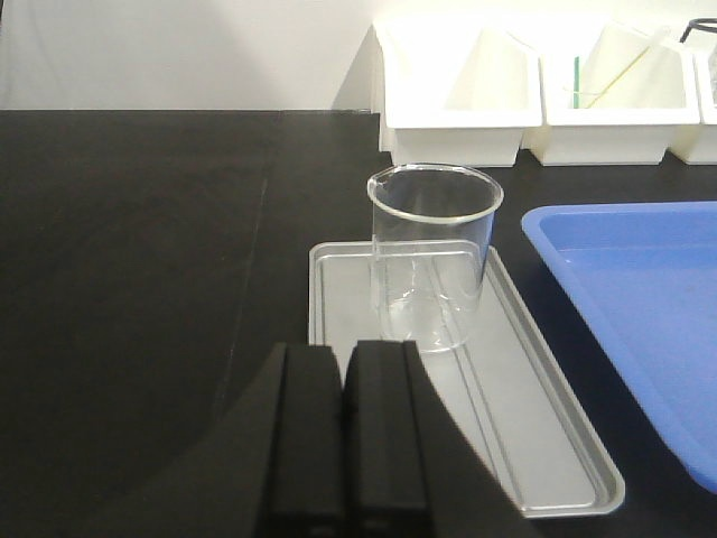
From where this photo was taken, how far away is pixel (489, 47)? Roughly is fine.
around 26 in
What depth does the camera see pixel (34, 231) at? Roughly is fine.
around 19 in
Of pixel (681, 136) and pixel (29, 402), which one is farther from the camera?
pixel (681, 136)
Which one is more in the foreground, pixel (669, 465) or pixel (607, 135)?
pixel (669, 465)
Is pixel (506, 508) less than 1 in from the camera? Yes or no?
no
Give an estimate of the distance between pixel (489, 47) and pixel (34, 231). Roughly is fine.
around 21 in
